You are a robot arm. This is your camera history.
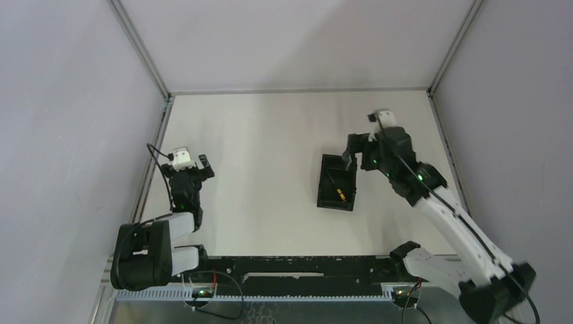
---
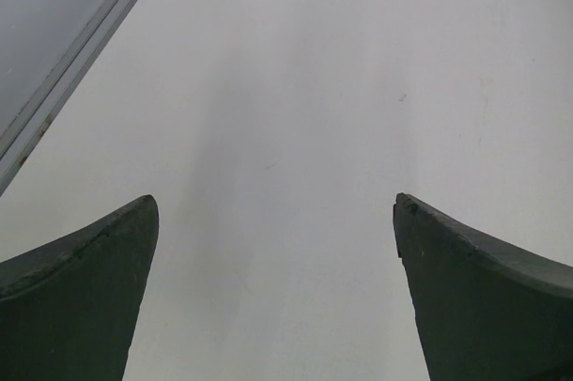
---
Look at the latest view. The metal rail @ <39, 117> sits 31 centimetres from the camera.
